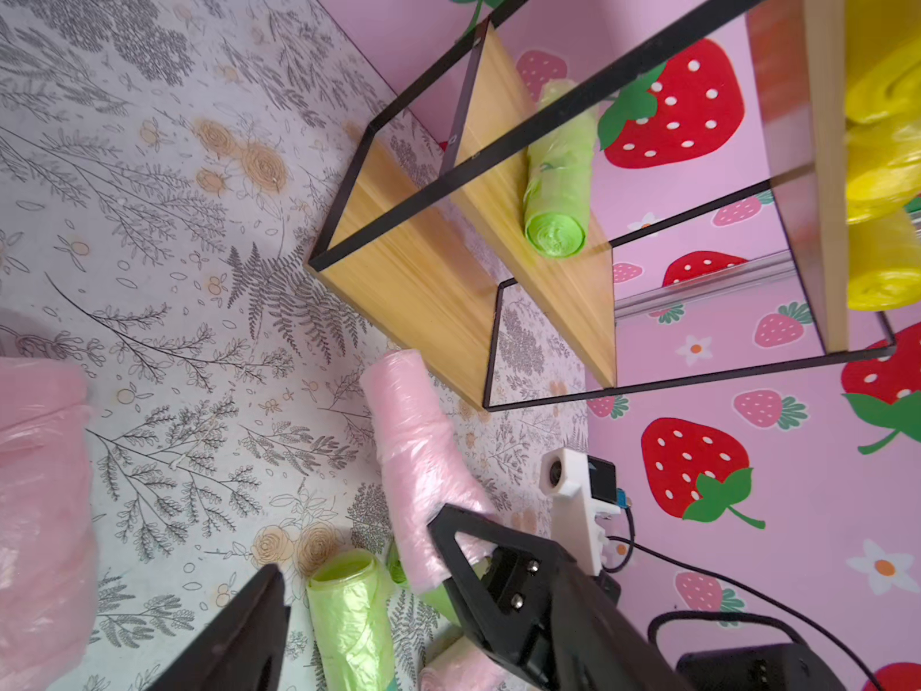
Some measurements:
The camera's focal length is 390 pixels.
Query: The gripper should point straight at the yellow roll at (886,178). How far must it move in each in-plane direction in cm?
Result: 24.0 cm right and 7.6 cm up
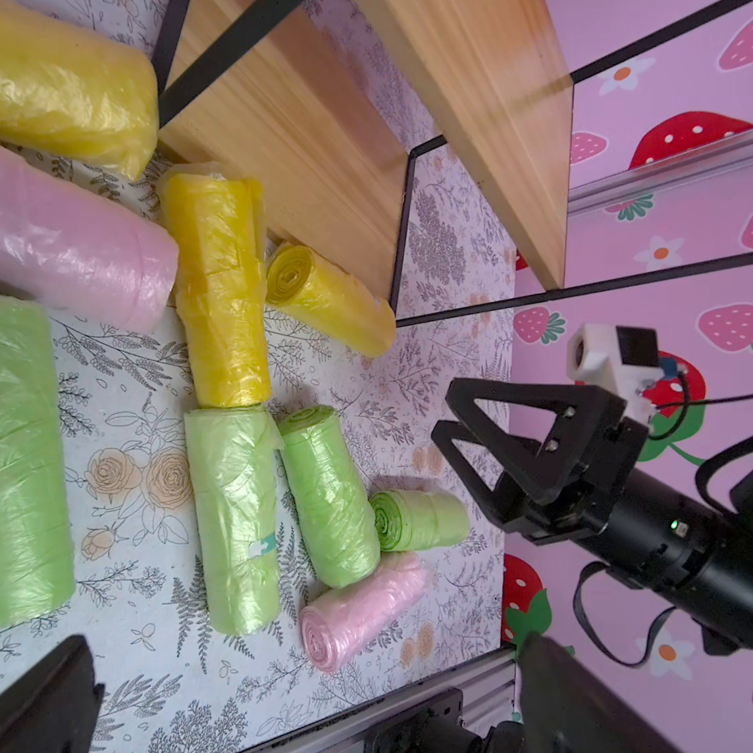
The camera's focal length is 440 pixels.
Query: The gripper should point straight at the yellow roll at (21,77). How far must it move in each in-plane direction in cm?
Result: 13.3 cm left and 12.0 cm up
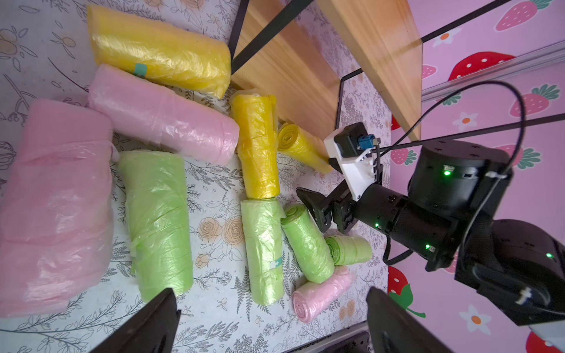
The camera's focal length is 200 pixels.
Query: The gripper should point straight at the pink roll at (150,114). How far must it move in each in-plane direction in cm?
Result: 12.0 cm left and 5.8 cm up
